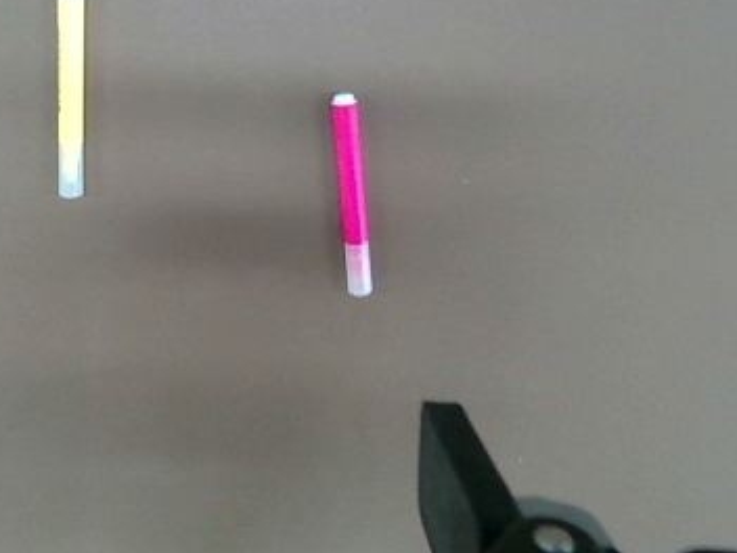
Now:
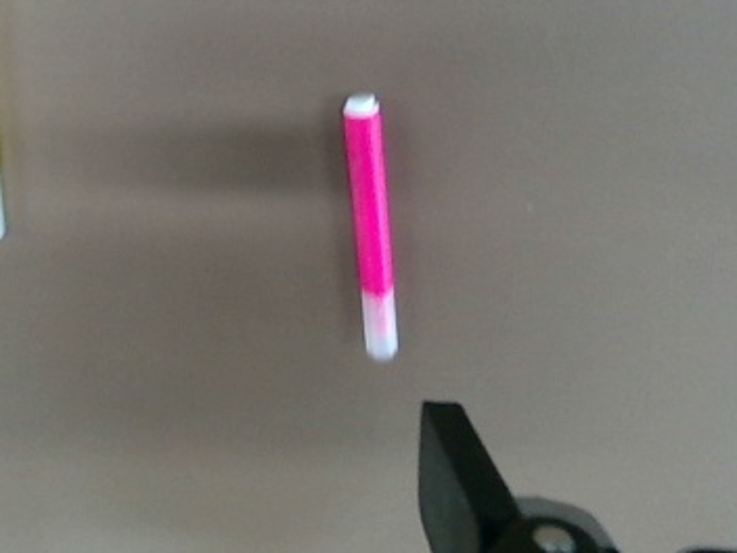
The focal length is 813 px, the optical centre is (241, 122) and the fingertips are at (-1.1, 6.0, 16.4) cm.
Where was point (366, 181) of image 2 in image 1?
[348, 157]
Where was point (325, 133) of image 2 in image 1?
[318, 120]
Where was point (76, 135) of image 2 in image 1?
[141, 121]
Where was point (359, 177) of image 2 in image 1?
[342, 153]
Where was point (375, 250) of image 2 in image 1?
[355, 210]
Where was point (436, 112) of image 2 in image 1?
[398, 107]
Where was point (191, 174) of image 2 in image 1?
[221, 151]
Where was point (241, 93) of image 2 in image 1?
[259, 90]
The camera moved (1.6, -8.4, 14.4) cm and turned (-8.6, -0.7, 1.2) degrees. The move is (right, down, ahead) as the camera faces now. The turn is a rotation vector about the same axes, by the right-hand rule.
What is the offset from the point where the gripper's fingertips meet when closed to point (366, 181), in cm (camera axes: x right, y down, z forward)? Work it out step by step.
Same point in image 1: (348, 157)
Lens distortion: small
With the camera's turn undone = (348, 157) rotated by (8.6, 0.7, -1.2) degrees = (358, 32)
Shift in y = 32 - 181 = -149 px
Pixels from centre = 32 - 122 = -90 px
Depth = (focal length * move down - pixels from centre * move ahead) / shift = (813 * (-8.4) - (-90) * 14.4) / (-149) = (-6829.2 - (-1296)) / (-149) = -5533.2 / (-149) = 37.1 cm
Right of the camera = (x - centre x) * depth / focal length = (366 - 241) * 37.1 / 813 = 5.7 cm
Down from the camera = (y - centre y) * depth / focal length = (181 - 122) * 37.1 / 813 = 2.7 cm
From the fingertips = (right, down, depth) - fingertips = (5.7, 2.7, 37.1) - (-1.1, 6.0, 16.4) = (6.8, -3.3, 20.7) cm
Is that point where the fingertips would close? no
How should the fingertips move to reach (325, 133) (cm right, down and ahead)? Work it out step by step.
Same point in image 1: (318, 120)
Lens distortion: small
With the camera's turn undone = (318, 120) rotated by (8.6, 0.7, -1.2) degrees = (328, -5)
Shift in y = -5 - 133 = -138 px
Pixels from centre = -5 - 122 = -127 px
Depth = (focal length * move down - pixels from centre * move ahead) / shift = (813 * (-8.4) - (-127) * 14.4) / (-138) = (-6829.2 - (-1828.8)) / (-138) = -5000.4 / (-138) = 36.2 cm
Right of the camera = (x - centre x) * depth / focal length = (325 - 241) * 36.2 / 813 = 3.7 cm
Down from the camera = (y - centre y) * depth / focal length = (133 - 122) * 36.2 / 813 = 0.5 cm
From the fingertips = (right, down, depth) - fingertips = (3.7, 0.5, 36.2) - (-1.1, 6.0, 16.4) = (4.8, -5.5, 19.8) cm
Is that point where the fingertips would close? no
